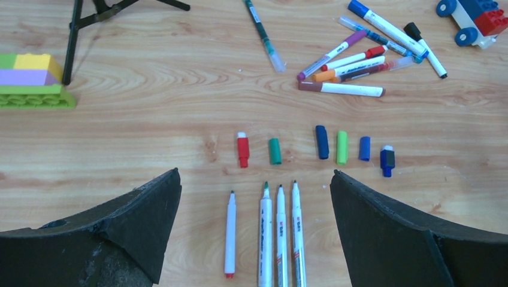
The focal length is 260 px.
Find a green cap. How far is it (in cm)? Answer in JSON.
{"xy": [275, 158], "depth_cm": 29.8}
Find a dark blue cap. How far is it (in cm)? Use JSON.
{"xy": [321, 137], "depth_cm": 31.5}
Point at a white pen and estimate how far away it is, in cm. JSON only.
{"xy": [281, 261], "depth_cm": 26.0}
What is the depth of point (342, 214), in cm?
12.8
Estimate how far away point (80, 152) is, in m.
0.277
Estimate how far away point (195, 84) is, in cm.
32.6
